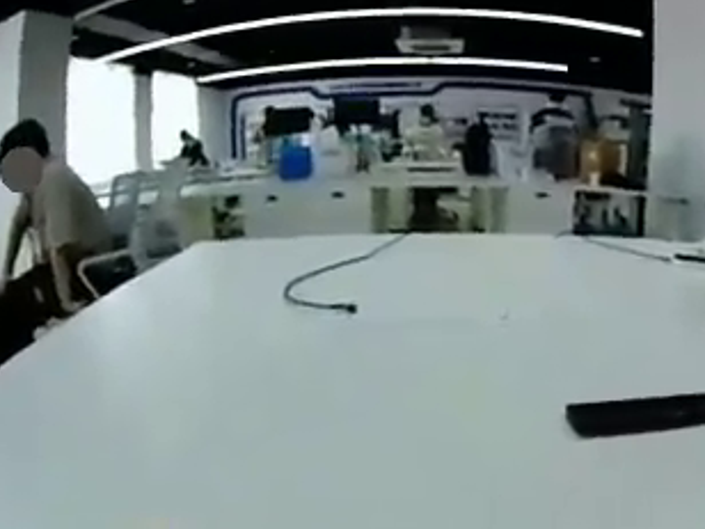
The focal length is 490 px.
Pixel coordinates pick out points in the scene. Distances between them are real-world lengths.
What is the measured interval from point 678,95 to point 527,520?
359.1 cm

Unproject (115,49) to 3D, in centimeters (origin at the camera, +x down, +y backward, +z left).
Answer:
(-239.0, -457.2, 276.4)

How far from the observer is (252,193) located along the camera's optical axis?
2914 mm

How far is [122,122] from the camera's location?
5.023m

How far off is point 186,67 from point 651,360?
250.69 inches

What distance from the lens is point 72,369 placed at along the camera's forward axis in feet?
1.717

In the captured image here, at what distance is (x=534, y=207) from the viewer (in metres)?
2.679

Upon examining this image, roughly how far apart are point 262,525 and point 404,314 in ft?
1.278

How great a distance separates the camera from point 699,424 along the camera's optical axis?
317 millimetres

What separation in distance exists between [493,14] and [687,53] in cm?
235.8

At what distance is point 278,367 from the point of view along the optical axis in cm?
50.2

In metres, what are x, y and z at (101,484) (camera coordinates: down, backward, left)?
(0.160, -0.316, 0.207)

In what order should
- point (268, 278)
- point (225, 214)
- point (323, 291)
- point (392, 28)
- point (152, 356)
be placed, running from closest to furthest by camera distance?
point (152, 356), point (323, 291), point (268, 278), point (225, 214), point (392, 28)

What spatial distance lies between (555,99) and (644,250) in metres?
4.649

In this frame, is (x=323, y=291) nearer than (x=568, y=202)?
Yes

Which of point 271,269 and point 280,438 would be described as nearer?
point 280,438

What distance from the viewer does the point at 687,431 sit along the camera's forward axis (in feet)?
1.024

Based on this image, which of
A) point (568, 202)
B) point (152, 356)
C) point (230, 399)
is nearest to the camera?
point (230, 399)

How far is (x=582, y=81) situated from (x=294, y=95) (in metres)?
3.361

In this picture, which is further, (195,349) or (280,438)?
(195,349)

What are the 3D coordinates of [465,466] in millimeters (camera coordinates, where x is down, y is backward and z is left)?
(146, -321, -78)

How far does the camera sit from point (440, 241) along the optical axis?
106.2cm

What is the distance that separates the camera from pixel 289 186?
2932mm
